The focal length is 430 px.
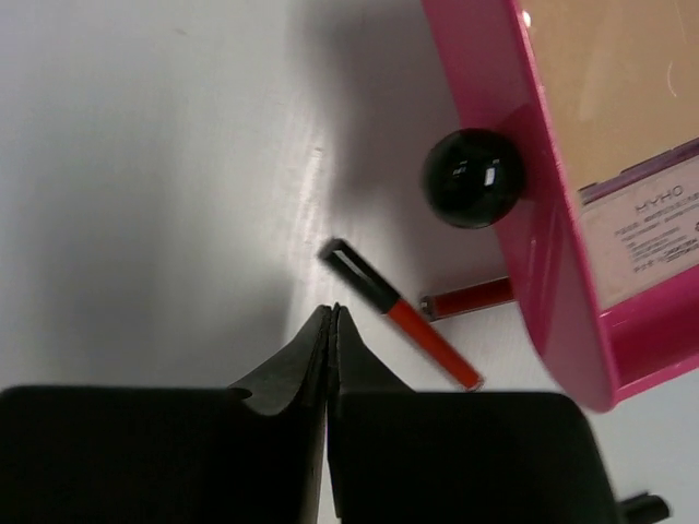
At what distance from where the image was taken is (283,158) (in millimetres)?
185

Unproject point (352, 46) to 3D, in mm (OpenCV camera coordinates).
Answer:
(1, -98, 187)

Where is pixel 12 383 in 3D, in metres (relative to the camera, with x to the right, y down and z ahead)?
(-0.133, 0.045, 0.166)

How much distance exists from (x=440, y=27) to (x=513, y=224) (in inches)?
2.73

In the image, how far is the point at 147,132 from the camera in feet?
0.556

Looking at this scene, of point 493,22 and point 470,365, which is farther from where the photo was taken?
point 470,365

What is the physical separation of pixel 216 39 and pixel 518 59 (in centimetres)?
12.3

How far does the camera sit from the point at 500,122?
0.127 m

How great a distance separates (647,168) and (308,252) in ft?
0.434

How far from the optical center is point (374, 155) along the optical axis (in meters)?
0.195

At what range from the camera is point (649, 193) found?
0.483 feet

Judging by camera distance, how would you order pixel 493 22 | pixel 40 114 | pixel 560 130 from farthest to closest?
1. pixel 40 114
2. pixel 560 130
3. pixel 493 22

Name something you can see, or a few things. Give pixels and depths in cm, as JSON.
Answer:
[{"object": "open pink drawer", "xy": [541, 224], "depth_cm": 12.7}, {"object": "black-and-red lipstick", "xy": [400, 317], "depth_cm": 19.2}]

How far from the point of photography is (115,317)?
17.4 centimetres

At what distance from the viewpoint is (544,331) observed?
0.151 meters

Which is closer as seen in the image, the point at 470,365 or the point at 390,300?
the point at 390,300

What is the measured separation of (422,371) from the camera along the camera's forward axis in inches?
8.42

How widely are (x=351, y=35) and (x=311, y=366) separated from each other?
0.156 metres
